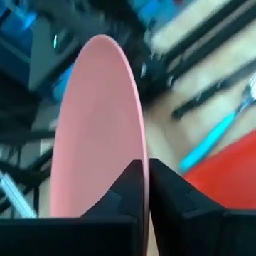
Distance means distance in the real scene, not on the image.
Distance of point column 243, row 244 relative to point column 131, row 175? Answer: I'd say 5.1 centimeters.
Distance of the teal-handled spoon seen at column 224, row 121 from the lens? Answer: It's 35.2 centimeters away.
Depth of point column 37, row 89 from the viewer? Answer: 76.4 centimeters from the camera.
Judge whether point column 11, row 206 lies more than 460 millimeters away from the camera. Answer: yes
